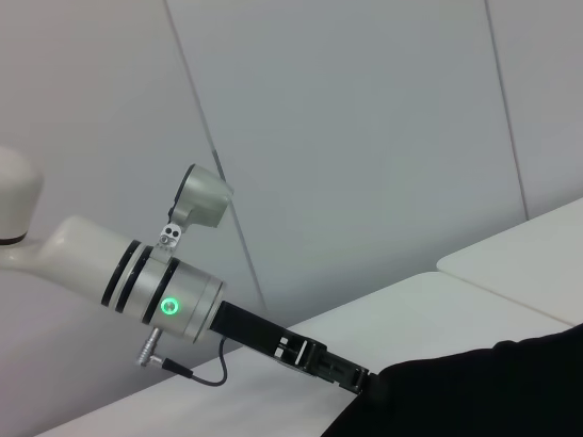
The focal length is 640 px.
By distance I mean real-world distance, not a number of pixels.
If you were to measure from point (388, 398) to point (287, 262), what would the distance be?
0.314 metres

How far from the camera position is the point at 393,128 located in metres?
0.829

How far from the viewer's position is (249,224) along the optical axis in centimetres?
80.8

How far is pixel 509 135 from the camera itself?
0.875 m

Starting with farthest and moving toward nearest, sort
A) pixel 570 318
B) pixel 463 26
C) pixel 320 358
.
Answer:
1. pixel 463 26
2. pixel 570 318
3. pixel 320 358

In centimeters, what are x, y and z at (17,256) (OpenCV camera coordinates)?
(-19.2, 2.7, 46.4)

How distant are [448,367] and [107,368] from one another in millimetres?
423

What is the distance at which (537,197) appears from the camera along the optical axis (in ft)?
2.982

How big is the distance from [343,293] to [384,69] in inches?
11.64

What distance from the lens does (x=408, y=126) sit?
0.833 meters

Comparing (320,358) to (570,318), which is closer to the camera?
(320,358)

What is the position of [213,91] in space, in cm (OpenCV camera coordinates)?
(-9.1, -14.9, 75.8)

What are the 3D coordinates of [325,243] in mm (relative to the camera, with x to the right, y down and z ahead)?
(44, 33, 840)

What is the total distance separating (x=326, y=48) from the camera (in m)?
0.782

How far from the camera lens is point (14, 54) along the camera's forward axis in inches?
27.31

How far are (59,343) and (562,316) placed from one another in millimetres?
552

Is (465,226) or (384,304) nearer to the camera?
(384,304)

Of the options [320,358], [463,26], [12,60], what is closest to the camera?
[320,358]

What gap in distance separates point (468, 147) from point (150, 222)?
0.426m

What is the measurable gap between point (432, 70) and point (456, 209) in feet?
0.626

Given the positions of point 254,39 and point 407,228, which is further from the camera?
point 407,228

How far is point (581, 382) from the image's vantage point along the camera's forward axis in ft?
1.645

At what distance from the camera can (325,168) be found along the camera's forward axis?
0.817 m
